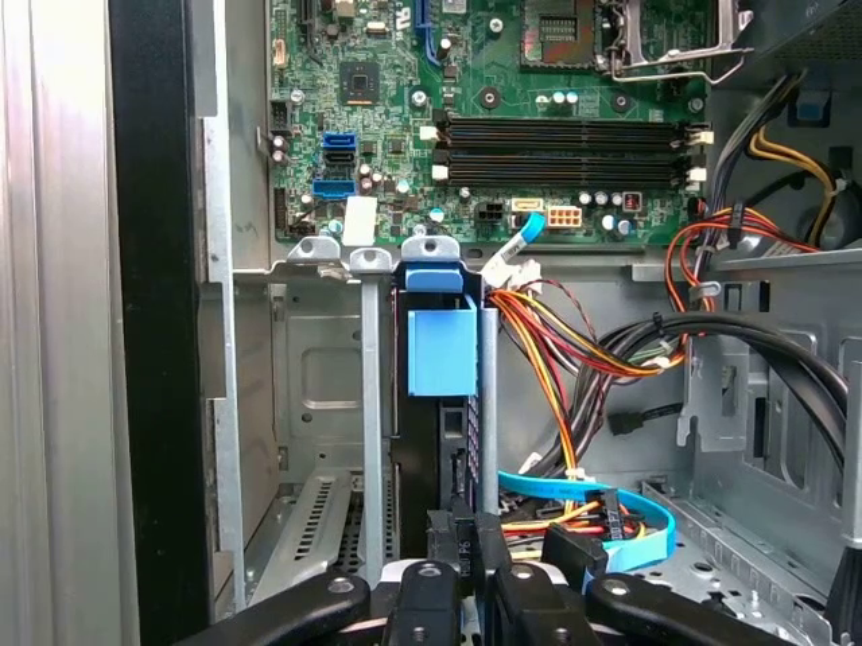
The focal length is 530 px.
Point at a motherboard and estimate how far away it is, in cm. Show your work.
Position in the image: (474, 115)
Edges: (270, 124), (701, 124)
Span in the image = 701 - 270 = 431 px
True span ≈ 23.8 cm
Distance = focal length * true span / span in the image = 530 * 23.8 / 431 = 29.3 cm
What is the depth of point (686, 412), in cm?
27.3
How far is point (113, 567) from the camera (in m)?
0.321
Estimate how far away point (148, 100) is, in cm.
13.6
